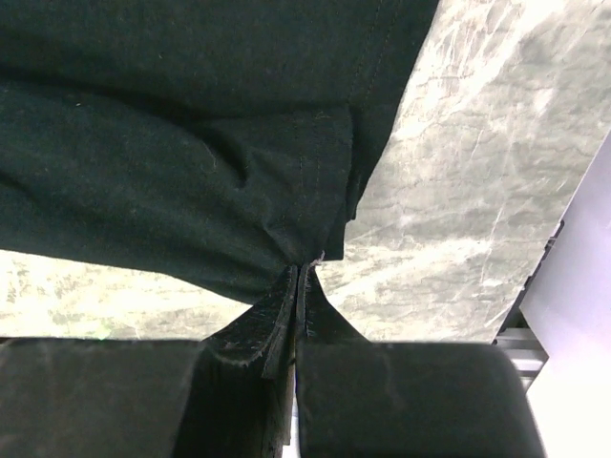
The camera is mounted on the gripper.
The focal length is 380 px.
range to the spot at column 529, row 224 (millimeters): 187
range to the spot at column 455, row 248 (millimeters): 194
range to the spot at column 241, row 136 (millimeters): 148
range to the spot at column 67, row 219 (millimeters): 163
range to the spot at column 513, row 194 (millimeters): 176
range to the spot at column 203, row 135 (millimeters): 148
